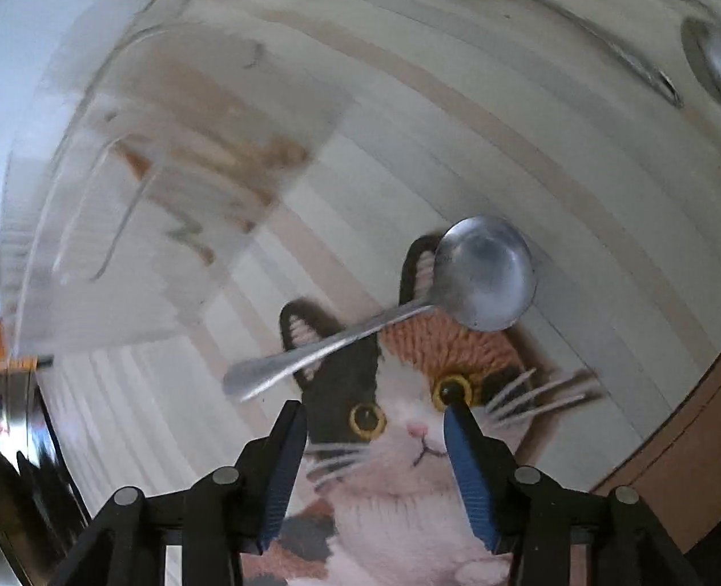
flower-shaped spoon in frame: No
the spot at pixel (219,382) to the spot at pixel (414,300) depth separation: 1.7 in
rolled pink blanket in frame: No
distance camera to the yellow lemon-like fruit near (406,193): Not visible
